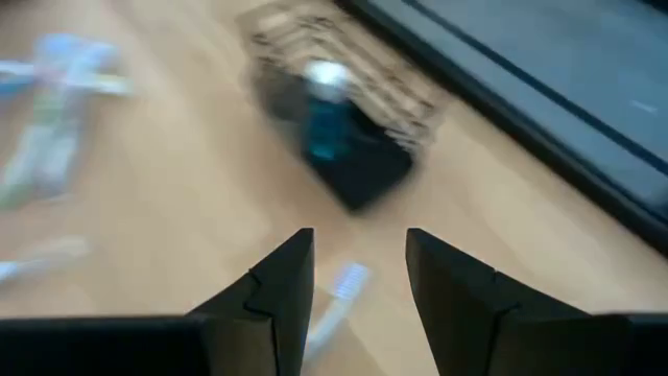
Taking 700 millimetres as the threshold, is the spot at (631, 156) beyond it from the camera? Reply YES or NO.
YES
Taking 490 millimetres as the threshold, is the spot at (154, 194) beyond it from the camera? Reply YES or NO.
NO
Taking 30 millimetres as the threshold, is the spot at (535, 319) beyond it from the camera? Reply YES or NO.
YES
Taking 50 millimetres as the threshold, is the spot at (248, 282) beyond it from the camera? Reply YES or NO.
YES
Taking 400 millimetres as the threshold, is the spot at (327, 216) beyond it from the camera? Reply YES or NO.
NO
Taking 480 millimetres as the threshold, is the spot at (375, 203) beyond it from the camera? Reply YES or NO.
NO
